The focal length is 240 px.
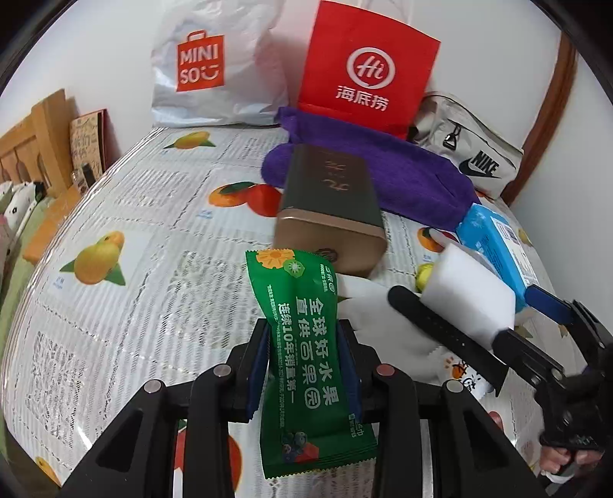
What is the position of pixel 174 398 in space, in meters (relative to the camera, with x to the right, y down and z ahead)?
(-0.047, 0.048, 0.066)

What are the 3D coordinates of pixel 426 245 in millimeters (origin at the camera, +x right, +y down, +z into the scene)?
(151, -25, 258)

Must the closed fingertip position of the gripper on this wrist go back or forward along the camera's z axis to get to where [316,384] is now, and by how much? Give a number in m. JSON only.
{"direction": "back", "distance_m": 0.031}

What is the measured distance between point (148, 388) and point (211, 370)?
0.026 metres

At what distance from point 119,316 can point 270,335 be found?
0.424 ft

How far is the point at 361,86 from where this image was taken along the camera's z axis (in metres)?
0.321

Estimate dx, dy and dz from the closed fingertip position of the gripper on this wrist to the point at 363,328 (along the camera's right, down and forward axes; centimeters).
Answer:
(4.1, 0.7, 1.9)

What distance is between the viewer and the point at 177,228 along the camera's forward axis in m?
0.199

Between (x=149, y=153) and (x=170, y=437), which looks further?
(x=149, y=153)

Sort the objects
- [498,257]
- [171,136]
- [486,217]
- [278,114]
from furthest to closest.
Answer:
[278,114], [171,136], [486,217], [498,257]

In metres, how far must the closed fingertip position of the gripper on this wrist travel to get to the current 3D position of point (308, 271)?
0.032

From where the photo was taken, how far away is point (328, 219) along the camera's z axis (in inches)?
5.99

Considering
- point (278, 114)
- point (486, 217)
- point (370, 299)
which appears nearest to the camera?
point (370, 299)

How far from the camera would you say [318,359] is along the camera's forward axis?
0.107m

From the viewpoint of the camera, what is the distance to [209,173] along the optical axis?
0.845 ft

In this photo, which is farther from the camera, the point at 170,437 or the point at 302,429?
the point at 302,429

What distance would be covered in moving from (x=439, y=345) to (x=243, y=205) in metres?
0.222

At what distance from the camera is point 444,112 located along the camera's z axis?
0.348 m

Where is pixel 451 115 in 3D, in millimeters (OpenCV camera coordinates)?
(313, -318, 346)

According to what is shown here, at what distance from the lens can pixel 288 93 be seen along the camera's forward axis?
36.1cm

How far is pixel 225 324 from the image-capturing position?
0.516ft

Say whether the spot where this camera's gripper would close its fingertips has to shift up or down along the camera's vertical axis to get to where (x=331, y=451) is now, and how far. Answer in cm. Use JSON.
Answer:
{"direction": "down", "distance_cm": 4.9}

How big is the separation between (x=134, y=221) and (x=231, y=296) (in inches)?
5.49

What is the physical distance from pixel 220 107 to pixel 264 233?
260mm

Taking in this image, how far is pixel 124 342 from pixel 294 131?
31.4cm

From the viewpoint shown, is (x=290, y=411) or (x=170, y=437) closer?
(x=170, y=437)

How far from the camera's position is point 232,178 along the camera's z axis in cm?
25.8
